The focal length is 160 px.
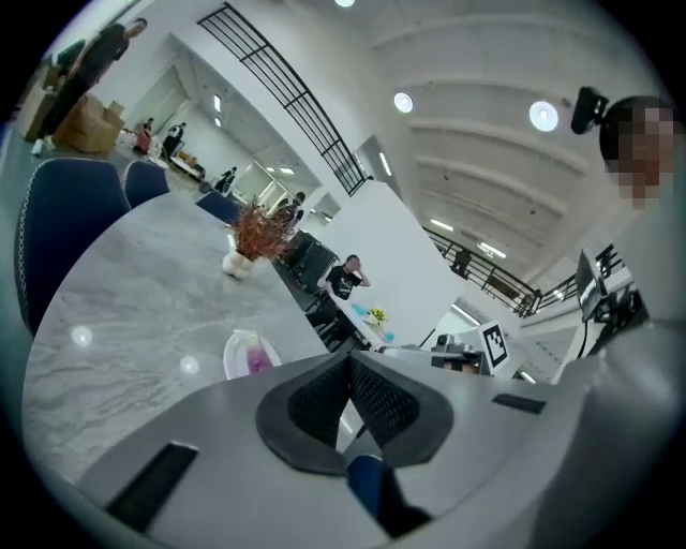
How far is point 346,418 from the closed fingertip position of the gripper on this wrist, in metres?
0.359

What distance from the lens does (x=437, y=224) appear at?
7.764 metres

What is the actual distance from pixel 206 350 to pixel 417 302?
3151 mm

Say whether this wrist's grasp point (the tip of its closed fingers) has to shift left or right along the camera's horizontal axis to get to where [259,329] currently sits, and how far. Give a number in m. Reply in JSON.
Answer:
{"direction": "left", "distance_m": 0.235}

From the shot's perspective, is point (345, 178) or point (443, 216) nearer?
point (345, 178)

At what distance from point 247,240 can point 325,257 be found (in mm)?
3178

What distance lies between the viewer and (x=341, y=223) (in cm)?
453.3

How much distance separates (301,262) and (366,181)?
3.432 m

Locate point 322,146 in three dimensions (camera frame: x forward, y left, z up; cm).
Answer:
(371.3, 63.2, 347.7)

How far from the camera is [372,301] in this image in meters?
3.256

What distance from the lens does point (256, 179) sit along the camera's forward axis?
6637 mm

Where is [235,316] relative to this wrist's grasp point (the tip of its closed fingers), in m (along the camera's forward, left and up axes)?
(0.245, 0.284, -0.053)

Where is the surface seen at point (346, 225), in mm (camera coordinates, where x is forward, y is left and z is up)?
(4423, -38, 1361)

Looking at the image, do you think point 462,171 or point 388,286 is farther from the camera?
point 462,171

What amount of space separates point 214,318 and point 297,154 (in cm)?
454.4

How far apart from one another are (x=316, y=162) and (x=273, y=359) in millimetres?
4791

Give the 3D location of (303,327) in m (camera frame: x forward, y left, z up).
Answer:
(0.588, 0.157, -0.202)

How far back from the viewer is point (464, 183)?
194.46 inches

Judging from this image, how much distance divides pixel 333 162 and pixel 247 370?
523.5cm

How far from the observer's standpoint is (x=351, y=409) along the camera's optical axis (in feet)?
1.170

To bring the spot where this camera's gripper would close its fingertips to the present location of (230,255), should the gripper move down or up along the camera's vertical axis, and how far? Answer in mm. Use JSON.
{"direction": "up", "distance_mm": 114}

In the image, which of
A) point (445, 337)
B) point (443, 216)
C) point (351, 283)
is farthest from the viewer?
point (443, 216)

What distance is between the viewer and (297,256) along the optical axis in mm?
3832

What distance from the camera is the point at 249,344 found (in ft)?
0.998

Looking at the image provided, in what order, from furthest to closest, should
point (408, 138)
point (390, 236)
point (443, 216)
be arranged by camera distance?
point (443, 216) > point (408, 138) > point (390, 236)

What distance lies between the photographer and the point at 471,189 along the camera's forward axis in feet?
16.027

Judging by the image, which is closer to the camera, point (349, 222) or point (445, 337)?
point (445, 337)
